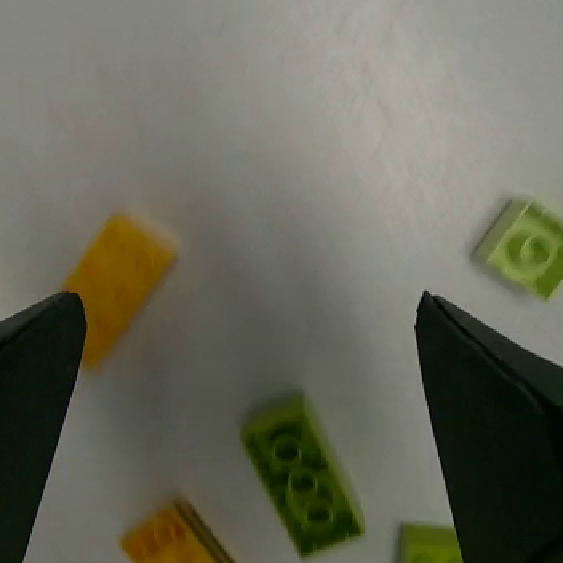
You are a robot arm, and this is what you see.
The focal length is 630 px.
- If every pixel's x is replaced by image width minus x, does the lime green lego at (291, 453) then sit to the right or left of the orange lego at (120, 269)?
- left
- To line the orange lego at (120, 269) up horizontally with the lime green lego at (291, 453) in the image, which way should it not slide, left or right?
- left
